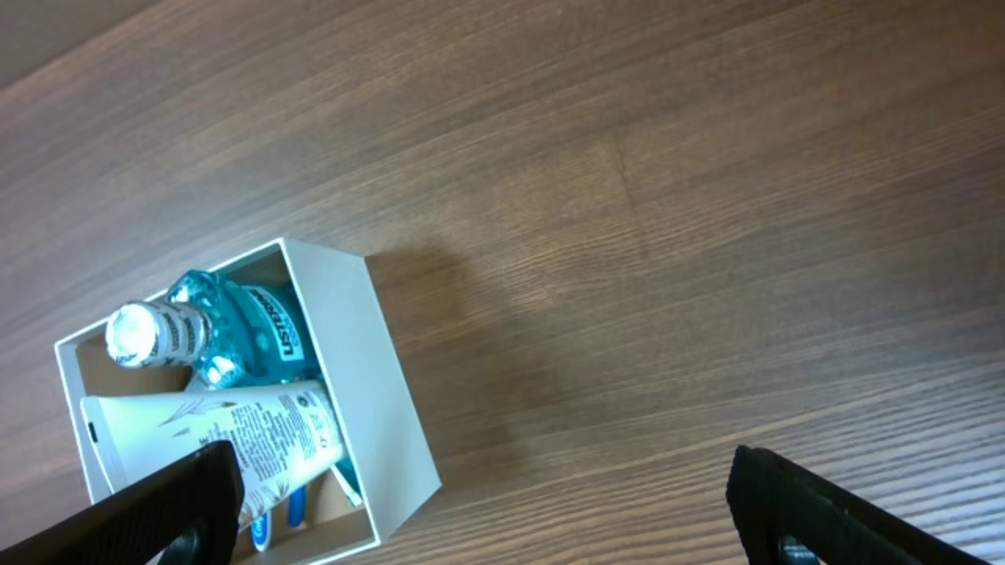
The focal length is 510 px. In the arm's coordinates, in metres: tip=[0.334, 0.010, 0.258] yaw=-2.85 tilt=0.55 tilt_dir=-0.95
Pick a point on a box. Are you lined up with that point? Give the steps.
Box: pixel (325, 273)
Spot straight below the gripper: (574, 365)
Error right in the picture ~ -0.157 m
Error up in the picture ~ 0.060 m
Picture right, in the arm's axes = (cos(yaw), sin(yaw)) = (cos(-2.85), sin(-2.85)) = (-0.958, -0.287)
Picture up, in the arm's axes = (-sin(yaw), cos(yaw)) = (0.287, -0.958)
Move = error right * picture right + error up * picture up = -0.157 * (-0.958, -0.287) + 0.060 * (0.287, -0.958) = (0.168, -0.012) m
New position = tip + move = (0.334, 0.010) + (0.168, -0.012) = (0.502, -0.002) m
Distance to move = sqrt(0.168**2 + (-0.012)**2) = 0.168 m
Lined up (within 0.02 m)? 0.168 >= 0.02, so no
